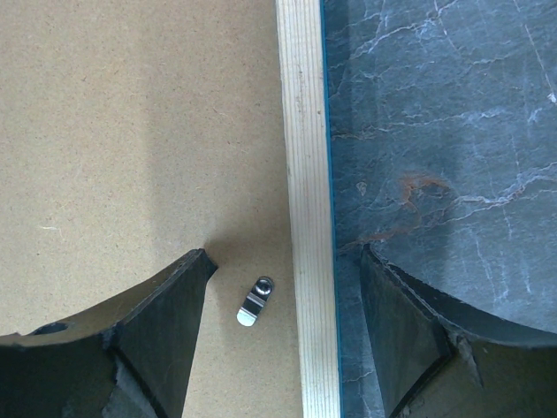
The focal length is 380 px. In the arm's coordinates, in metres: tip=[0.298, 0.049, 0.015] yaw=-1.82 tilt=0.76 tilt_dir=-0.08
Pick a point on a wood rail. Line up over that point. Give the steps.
Wood rail: pixel (303, 133)
Spot straight below the gripper: (282, 255)
Offset right in the image ≈ 0.010 m
Offset up in the image ≈ 0.046 m
Image right, in the arm's axes = (cos(yaw), sin(yaw)) = (cos(-1.82), sin(-1.82)) = (-0.247, -0.969)
Image up, in the arm's axes = (-sin(yaw), cos(yaw)) = (0.969, -0.247)
Move = offset right · image right + offset up · image up = 0.010 · (-0.247, -0.969) + 0.046 · (0.969, -0.247) = (0.042, -0.021) m
New position = tip + move = (0.298, 0.049) + (0.042, -0.021) = (0.340, 0.028) m
Length of the move = √(0.042² + (-0.021)²) = 0.047 m
Already lined up (within 0.02 m)? 0.047 ≥ 0.02, so no
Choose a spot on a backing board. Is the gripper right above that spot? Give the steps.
Backing board: pixel (90, 116)
Spot straight below the gripper: (282, 255)
Offset right in the image ≈ -0.077 m
Offset up in the image ≈ 0.054 m
Image right, in the arm's axes = (cos(yaw), sin(yaw)) = (cos(-1.82), sin(-1.82)) = (-0.247, -0.969)
Image up, in the arm's axes = (-sin(yaw), cos(yaw)) = (0.969, -0.247)
Move = offset right · image right + offset up · image up = -0.077 · (-0.247, -0.969) + 0.054 · (0.969, -0.247) = (0.071, 0.061) m
New position = tip + move = (0.298, 0.049) + (0.071, 0.061) = (0.369, 0.110) m
Length of the move = √(0.071² + 0.061²) = 0.094 m
Lined up (within 0.02 m)? 0.094 ≥ 0.02, so no
